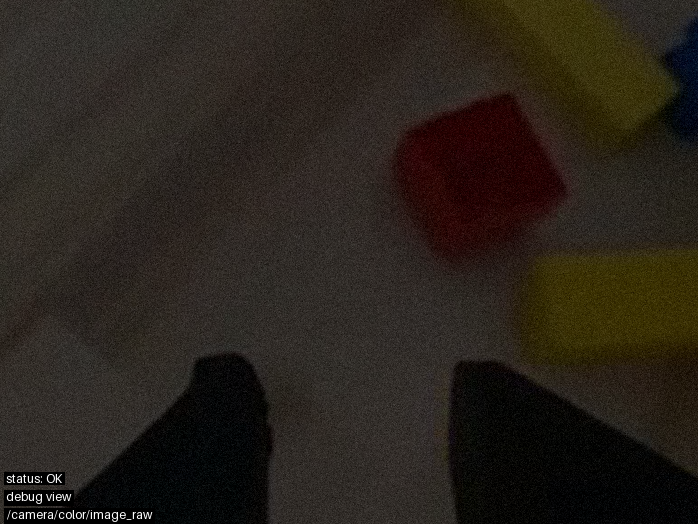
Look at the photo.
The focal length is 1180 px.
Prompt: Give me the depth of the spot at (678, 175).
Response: From where the picture was taken, the spot at (678, 175) is about 338 millimeters away.

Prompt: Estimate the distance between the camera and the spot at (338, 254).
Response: The camera depth at the spot at (338, 254) is 308 millimeters.

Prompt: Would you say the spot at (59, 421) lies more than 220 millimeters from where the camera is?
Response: yes

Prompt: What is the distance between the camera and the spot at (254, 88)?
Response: The photo places the spot at (254, 88) at a depth of 320 millimeters.

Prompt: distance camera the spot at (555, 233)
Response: The distance between the lens and the spot at (555, 233) is 323 millimeters.

